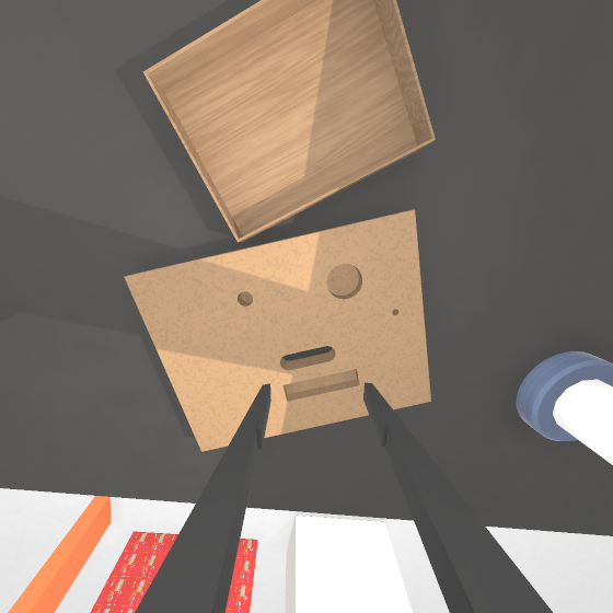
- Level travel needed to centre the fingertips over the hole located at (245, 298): 7.4 centimeters
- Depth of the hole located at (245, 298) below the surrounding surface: 1.2 centimeters
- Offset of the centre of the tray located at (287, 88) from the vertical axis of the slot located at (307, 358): 17.4 centimeters
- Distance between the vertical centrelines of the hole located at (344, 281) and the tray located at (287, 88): 11.5 centimeters
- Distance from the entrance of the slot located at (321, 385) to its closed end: 1.0 centimeters
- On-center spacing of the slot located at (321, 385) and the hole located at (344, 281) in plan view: 9.2 centimeters
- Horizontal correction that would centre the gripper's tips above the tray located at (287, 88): 17.5 centimeters
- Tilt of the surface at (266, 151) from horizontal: 0 degrees
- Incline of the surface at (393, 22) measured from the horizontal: 88 degrees
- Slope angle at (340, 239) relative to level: 0 degrees
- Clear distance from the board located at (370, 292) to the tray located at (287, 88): 0.5 centimeters
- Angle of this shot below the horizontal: 73 degrees
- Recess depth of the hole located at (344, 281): 1.1 centimeters
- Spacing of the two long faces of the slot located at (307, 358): 1.5 centimeters
